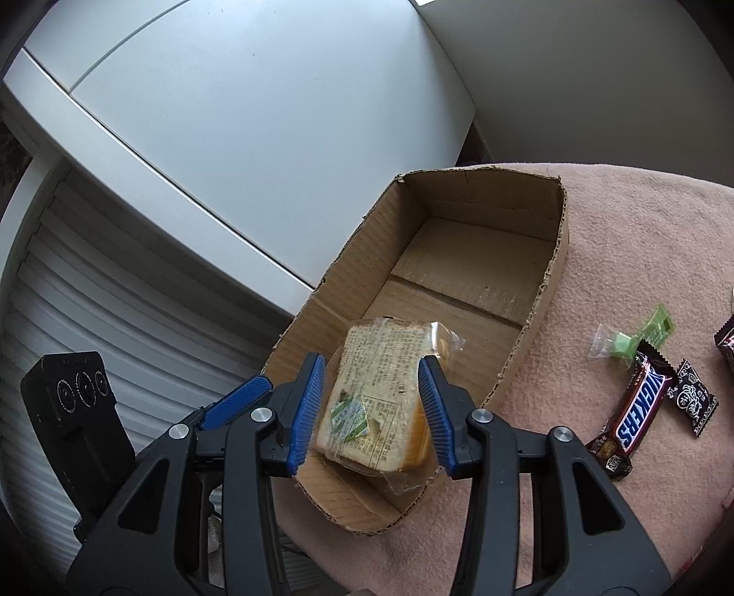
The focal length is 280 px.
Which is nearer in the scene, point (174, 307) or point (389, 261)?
point (389, 261)

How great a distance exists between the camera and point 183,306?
0.33 metres

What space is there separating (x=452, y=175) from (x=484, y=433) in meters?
0.22

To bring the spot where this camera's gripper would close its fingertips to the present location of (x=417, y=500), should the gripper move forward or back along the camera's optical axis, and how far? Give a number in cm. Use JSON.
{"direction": "back", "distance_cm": 2.0}

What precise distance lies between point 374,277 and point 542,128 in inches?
25.01

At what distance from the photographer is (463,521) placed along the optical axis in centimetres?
13.0

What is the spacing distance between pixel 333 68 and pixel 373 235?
0.26 metres

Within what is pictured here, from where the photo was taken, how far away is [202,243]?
225mm

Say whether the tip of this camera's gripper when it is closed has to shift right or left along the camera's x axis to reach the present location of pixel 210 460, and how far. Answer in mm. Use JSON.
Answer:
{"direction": "left", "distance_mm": 46}

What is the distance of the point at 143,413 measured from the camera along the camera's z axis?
28.4cm

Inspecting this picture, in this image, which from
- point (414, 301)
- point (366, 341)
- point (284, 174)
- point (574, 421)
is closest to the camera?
point (574, 421)

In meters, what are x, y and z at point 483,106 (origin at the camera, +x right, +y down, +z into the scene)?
(0.295, -0.467, 0.570)

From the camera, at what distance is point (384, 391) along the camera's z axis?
176 millimetres

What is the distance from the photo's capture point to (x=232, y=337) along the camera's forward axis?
390 mm

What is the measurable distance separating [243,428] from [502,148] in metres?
0.84

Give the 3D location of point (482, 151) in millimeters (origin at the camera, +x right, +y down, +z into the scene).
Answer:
(326, -393, 693)

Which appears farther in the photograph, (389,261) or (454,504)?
(389,261)

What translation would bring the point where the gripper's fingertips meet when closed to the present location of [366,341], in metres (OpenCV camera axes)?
(-0.003, 0.003, 0.081)

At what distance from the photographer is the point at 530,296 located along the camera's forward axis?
188 millimetres

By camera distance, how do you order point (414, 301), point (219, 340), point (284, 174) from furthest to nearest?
point (219, 340), point (284, 174), point (414, 301)

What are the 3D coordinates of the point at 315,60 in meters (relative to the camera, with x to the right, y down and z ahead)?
(-0.069, -0.300, 0.276)

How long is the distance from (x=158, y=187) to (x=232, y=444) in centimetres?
23.2

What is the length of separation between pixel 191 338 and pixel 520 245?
42.0 cm

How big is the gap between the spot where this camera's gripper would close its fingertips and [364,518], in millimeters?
104

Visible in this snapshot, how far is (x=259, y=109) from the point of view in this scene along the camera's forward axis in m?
0.24

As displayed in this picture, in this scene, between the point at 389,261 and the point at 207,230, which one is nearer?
the point at 207,230

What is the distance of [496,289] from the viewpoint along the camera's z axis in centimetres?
20.9
